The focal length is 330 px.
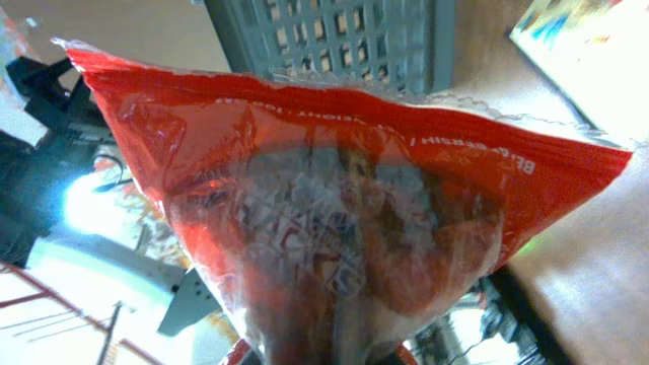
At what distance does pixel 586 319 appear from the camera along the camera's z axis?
0.993 ft

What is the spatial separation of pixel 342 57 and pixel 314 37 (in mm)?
43

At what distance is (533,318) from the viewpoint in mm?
392

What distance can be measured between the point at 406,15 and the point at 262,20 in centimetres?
17.1

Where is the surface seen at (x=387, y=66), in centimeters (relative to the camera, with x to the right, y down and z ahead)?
(8.5, -14.7, 42.0)

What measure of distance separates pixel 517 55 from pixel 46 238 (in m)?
0.561

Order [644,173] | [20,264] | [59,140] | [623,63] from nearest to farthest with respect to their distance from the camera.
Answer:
[623,63] < [644,173] < [59,140] < [20,264]

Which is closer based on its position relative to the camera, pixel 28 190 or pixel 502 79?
pixel 502 79

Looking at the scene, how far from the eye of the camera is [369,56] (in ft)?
1.322

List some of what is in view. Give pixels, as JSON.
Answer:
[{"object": "bag", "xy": [335, 203]}]

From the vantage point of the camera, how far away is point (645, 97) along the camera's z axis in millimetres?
168

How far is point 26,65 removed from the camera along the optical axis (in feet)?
1.183

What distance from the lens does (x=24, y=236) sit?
15.37 inches

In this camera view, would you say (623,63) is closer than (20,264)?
Yes

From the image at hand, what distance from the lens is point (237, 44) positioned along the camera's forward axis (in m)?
0.336

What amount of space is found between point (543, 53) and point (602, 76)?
0.048 metres

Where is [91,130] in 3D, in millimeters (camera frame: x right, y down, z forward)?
(-257, -57, 364)

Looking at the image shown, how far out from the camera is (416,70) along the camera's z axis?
0.434 m
